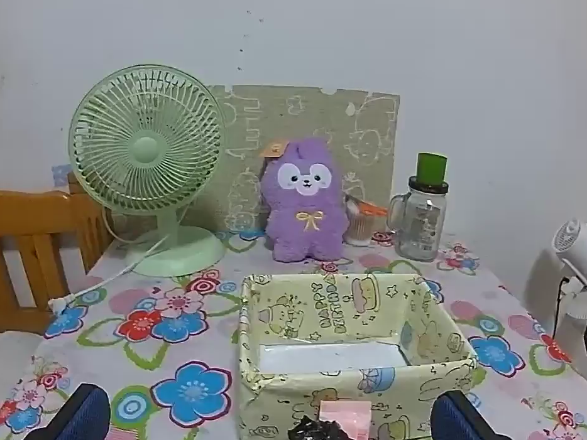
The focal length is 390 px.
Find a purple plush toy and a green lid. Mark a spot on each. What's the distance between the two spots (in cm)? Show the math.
Purple plush toy: at (300, 184), depth ≈ 62.3 cm
Green lid: at (429, 162), depth ≈ 58.3 cm
Gap across the image ≈ 21.7 cm
Depth gap = 62.3 − 58.3 = 4.0 cm
Straight-line distance = √(gap across the image² + depth gap²) = √(21.7² + 4.0²) = 22.1 cm
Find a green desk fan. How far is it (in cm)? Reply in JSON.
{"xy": [146, 131], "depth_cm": 44.8}
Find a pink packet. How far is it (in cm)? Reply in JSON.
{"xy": [352, 414], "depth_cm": 27.1}
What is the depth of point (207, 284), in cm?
57.5
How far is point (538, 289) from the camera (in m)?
0.862
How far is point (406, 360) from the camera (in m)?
0.412
